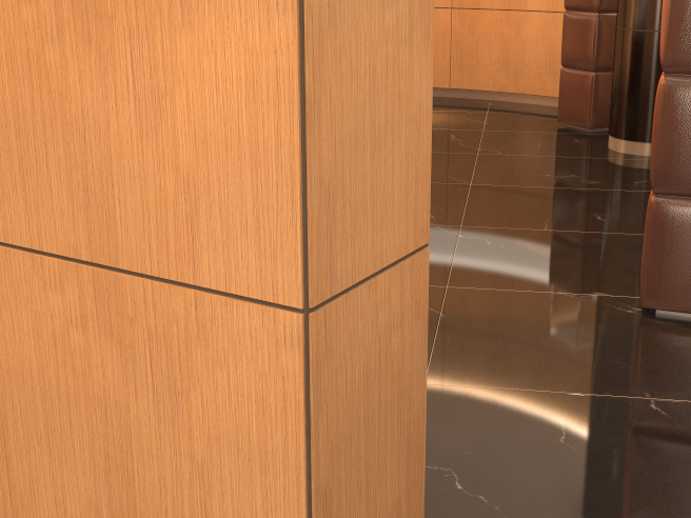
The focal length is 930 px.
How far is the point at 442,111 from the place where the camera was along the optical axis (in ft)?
29.4

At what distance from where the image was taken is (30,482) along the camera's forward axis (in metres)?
1.88

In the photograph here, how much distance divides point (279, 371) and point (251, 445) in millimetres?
157

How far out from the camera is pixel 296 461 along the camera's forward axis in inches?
58.6

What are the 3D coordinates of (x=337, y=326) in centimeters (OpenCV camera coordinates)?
(-1, 11, 148)

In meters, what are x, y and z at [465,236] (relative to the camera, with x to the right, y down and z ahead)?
(0.64, -0.12, 4.98)

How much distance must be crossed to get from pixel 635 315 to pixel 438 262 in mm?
1041

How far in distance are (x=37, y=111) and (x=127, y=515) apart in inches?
29.3

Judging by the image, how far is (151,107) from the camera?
145 centimetres

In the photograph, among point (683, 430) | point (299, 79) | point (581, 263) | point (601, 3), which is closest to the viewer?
point (299, 79)

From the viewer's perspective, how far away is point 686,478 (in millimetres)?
2688

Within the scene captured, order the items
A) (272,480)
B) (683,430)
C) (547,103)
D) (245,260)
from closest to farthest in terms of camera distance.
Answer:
(245,260) < (272,480) < (683,430) < (547,103)

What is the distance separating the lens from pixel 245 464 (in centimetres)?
155

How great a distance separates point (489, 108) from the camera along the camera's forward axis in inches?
358

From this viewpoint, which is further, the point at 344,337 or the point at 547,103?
the point at 547,103

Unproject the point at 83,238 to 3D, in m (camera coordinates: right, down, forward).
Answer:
(-0.45, -0.04, 1.61)

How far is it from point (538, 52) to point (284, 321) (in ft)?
27.1

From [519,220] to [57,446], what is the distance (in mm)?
3832

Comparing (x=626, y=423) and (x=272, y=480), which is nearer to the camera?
(x=272, y=480)

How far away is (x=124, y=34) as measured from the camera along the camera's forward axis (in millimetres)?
1441

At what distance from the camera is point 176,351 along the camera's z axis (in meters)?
1.57

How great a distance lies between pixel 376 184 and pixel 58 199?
553mm

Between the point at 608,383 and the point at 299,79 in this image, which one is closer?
the point at 299,79
